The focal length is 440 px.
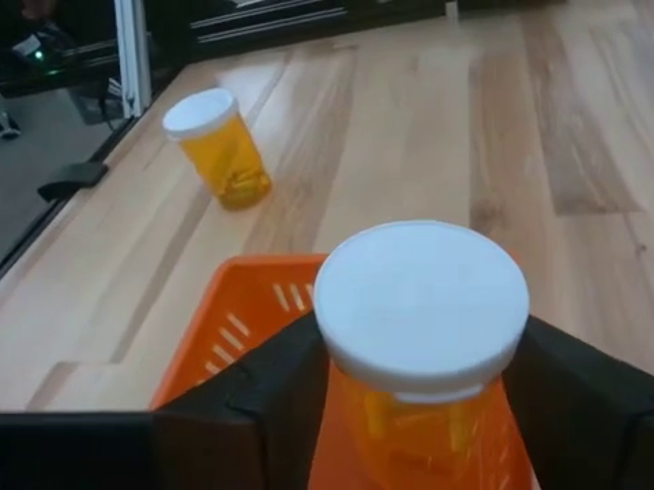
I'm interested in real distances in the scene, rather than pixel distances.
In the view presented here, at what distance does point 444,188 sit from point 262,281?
13.2 cm

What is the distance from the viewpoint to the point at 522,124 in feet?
0.906

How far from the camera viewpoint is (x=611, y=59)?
0.970 ft

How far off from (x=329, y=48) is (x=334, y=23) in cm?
3.4

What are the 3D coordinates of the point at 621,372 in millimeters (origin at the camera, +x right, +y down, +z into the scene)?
(47, 20, 65)

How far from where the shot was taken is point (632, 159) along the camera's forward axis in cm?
22.7

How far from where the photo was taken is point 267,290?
18.2 cm

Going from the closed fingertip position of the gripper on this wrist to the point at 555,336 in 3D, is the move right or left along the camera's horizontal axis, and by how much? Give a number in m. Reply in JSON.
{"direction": "right", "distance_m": 0.022}

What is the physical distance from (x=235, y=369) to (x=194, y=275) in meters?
0.209

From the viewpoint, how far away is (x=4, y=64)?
60.1cm

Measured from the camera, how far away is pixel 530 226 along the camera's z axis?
218 mm

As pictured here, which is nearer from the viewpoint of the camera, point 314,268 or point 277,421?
point 277,421

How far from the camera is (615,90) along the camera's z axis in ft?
0.889

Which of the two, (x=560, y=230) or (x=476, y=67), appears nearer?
(x=560, y=230)

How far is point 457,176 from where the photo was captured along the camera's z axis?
26.1 centimetres

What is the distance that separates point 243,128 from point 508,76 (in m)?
0.199

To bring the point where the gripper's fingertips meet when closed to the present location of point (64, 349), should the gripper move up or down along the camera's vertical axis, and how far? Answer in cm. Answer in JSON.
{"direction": "down", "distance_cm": 3.9}

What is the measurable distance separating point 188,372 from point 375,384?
92 millimetres

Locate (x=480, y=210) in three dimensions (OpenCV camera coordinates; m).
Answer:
(0.085, -0.019, 0.236)

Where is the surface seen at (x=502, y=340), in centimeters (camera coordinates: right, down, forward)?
(3.3, 1.8, 7.9)

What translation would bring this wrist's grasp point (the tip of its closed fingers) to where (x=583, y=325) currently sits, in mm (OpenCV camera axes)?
(85, 15, 67)

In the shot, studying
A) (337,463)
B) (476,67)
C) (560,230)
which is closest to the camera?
(337,463)

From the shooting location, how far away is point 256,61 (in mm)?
479

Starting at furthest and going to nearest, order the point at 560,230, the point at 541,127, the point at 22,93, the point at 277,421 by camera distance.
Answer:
the point at 22,93 > the point at 541,127 > the point at 560,230 > the point at 277,421

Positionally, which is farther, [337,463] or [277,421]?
[337,463]

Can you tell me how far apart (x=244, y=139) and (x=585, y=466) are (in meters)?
0.254

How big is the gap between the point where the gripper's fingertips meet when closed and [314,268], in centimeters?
6.8
